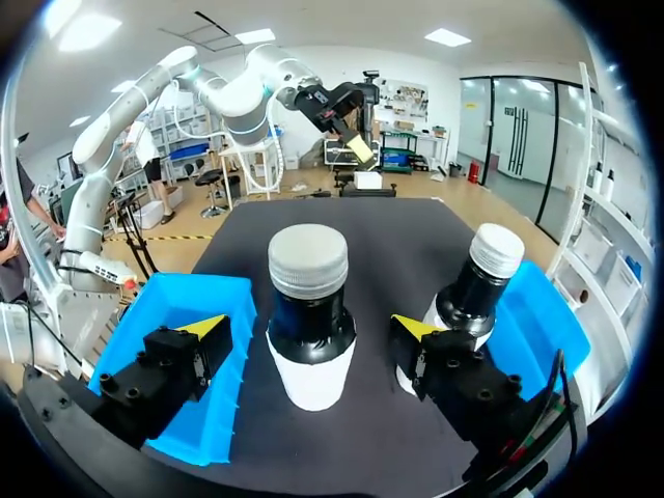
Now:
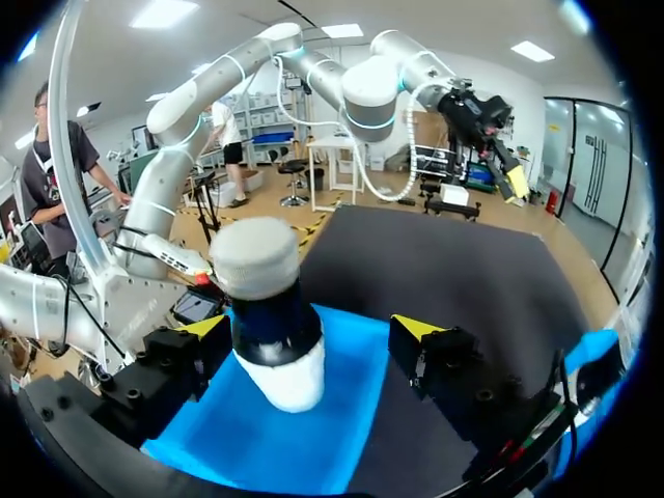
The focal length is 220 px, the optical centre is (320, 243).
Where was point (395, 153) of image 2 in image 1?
[309, 149]
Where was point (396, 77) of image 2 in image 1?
[261, 85]
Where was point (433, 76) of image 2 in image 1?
[288, 79]
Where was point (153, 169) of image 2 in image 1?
[80, 196]
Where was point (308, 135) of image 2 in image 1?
[223, 144]
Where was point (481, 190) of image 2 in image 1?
[398, 172]
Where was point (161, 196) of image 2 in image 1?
[89, 218]
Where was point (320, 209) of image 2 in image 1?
hidden
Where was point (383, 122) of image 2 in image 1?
[254, 127]
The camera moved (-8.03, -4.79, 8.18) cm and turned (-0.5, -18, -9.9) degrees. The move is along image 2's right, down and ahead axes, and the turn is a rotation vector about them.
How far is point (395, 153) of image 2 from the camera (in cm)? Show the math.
Match in image 1: (309, 149)
Lens distortion: too large to triangulate
Estimated depth ≈ 365.7 cm
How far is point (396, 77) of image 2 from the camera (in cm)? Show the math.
Match in image 1: (261, 85)
Lens distortion: too large to triangulate
Estimated depth ≈ 28.2 cm
